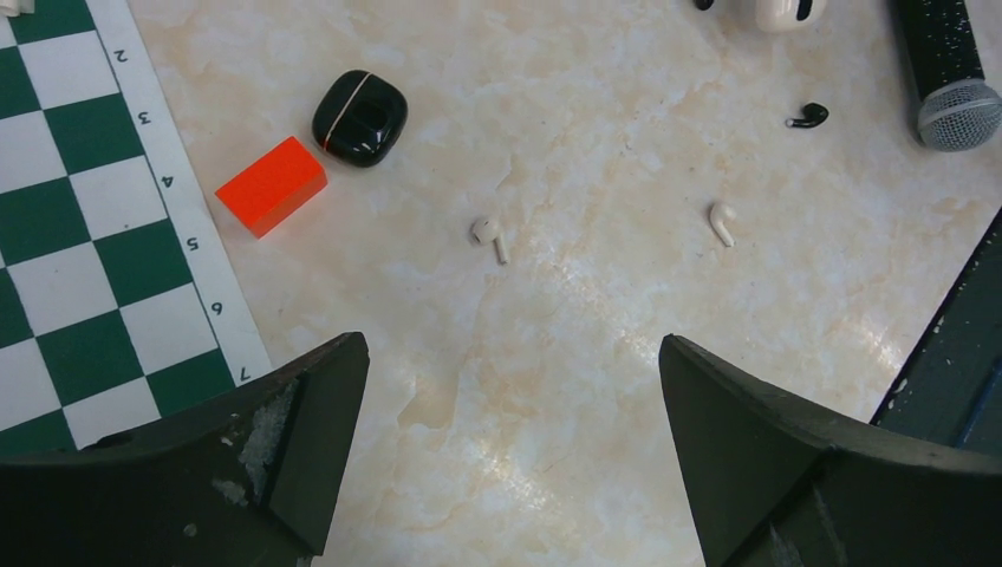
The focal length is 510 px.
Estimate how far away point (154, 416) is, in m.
0.256
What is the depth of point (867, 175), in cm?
40.1
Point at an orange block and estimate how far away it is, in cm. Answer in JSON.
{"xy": [282, 180], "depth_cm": 26.6}
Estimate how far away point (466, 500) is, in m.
0.289
